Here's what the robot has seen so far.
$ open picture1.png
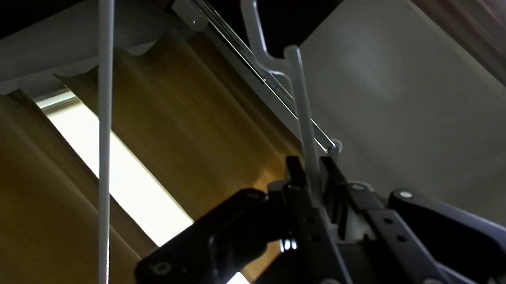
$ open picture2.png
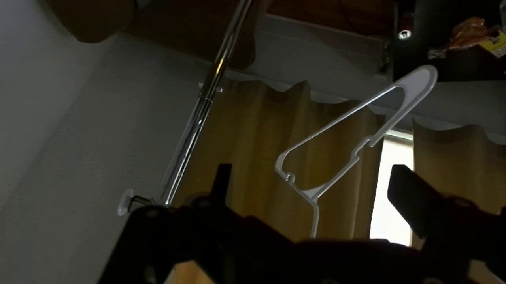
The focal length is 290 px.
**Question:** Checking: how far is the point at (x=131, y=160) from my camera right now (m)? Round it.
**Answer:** 1.5

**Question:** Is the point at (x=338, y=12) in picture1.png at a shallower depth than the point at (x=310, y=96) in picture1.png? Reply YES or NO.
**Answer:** YES.

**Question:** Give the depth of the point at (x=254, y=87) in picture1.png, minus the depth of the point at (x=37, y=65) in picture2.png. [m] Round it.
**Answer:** 0.6

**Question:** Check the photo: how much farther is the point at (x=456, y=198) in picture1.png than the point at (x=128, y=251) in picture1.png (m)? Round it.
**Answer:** 1.2

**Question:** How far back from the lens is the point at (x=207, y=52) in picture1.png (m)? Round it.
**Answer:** 1.8

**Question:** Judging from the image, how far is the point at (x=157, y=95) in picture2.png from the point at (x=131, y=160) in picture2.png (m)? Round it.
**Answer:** 0.4

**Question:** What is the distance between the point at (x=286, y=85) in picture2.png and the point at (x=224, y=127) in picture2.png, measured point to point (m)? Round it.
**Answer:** 0.5

